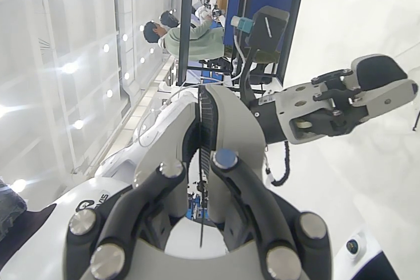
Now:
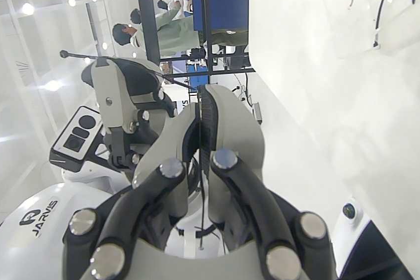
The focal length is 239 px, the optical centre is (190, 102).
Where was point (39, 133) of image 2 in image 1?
[49, 113]
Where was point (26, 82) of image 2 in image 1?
[45, 60]
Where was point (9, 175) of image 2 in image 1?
[13, 147]
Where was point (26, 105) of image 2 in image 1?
[41, 83]
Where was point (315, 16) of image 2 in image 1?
hidden
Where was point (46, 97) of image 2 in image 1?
[61, 78]
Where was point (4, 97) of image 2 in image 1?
[22, 72]
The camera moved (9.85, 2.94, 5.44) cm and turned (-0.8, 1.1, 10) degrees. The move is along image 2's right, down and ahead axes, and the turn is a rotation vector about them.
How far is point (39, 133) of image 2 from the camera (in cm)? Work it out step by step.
Same point in image 1: (49, 113)
Lens distortion: too large to triangulate
Depth ≈ 417.6 cm
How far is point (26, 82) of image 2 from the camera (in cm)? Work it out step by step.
Same point in image 1: (45, 60)
Lens distortion: too large to triangulate
Depth ≈ 399.8 cm
